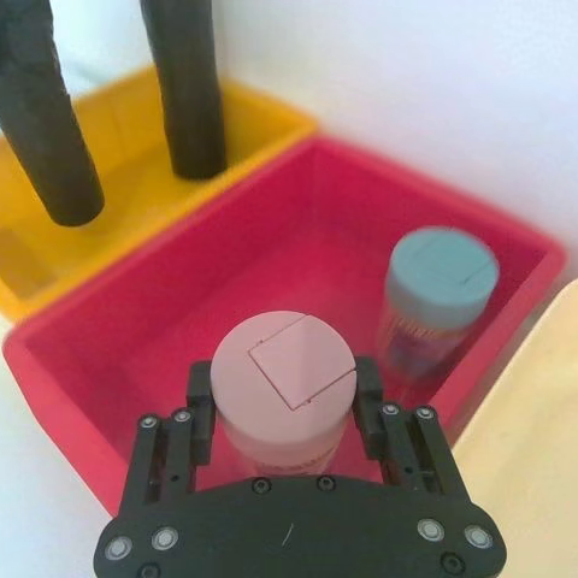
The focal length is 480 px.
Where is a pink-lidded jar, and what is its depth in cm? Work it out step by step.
Pixel: (282, 367)
Opposite edges: (213, 393), (354, 393)
Size in pixels = 354 − 213 = 141 px
Physical size ≈ 4.7 cm
Depth = focal length × physical size ÷ size in pixels = 480 × 4.7 ÷ 141 = 16.0 cm
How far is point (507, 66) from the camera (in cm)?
23.9
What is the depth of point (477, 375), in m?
0.199
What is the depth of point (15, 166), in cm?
35.2
